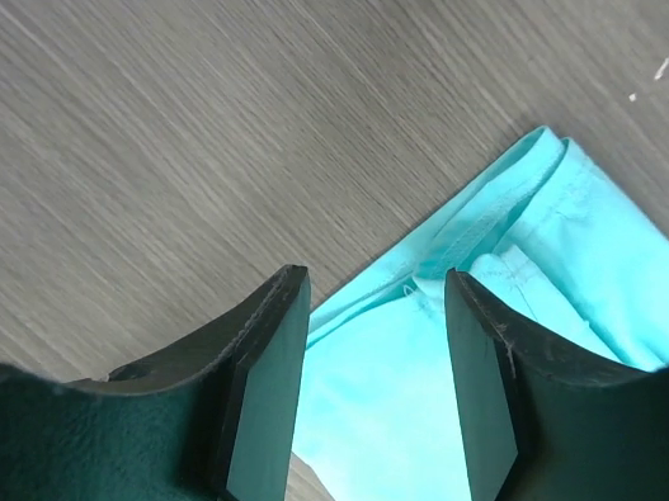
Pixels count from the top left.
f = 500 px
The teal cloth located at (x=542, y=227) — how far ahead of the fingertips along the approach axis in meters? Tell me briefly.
0.056 metres ahead.
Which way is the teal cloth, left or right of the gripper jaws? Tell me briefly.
Right, no doubt.
